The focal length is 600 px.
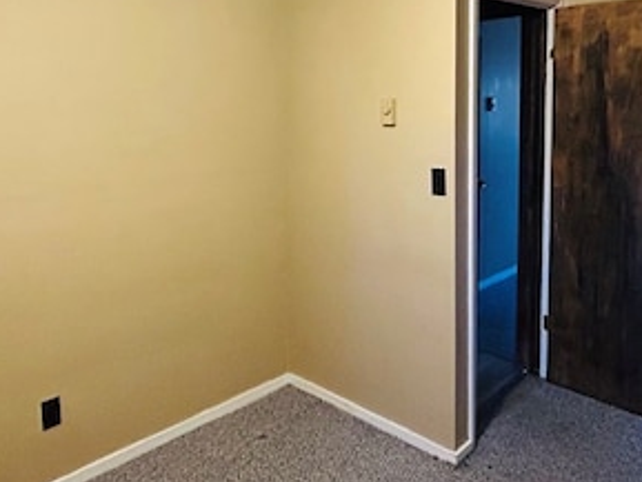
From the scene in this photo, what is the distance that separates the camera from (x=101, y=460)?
8.76 ft

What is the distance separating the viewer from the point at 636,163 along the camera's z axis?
2631 mm

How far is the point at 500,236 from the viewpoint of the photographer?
484 centimetres

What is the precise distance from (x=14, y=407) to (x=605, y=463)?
233 cm

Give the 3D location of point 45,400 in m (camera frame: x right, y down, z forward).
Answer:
(-1.05, 0.58, 2.46)

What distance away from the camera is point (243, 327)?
309cm

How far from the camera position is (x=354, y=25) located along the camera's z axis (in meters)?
2.58

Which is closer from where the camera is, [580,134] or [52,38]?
[52,38]

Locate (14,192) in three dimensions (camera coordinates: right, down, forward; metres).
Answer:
(-1.11, -0.20, 2.23)

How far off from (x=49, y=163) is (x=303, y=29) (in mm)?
1302

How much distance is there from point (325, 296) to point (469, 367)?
30.8 inches

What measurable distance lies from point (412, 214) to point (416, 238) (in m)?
0.10

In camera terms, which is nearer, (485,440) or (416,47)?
(416,47)

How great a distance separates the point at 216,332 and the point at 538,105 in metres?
1.95

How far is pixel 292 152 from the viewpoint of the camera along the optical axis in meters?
3.05

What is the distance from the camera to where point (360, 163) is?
271 cm

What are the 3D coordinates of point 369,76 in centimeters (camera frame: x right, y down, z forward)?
(22, -74, 256)

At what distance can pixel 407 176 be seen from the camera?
2520 millimetres

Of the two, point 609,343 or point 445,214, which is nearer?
point 445,214

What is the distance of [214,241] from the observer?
2872 millimetres

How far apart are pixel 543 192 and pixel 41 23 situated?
7.91ft
